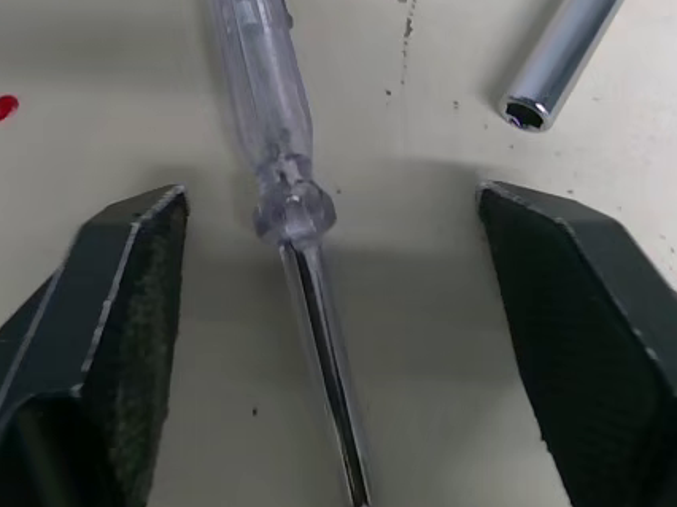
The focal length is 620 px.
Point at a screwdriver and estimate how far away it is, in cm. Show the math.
Location: (294, 215)
Edge pixels: (256, 231), (333, 215)
Apparent size = √((333 − 256)² + (231 − 215)²) = 79 px
Physical size ≈ 1.3 cm
Depth = focal length × physical size / apparent size = 620 × 1.3 / 79 = 10.2 cm
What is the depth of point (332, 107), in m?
0.113
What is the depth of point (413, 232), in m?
0.103
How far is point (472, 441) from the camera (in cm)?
8.8
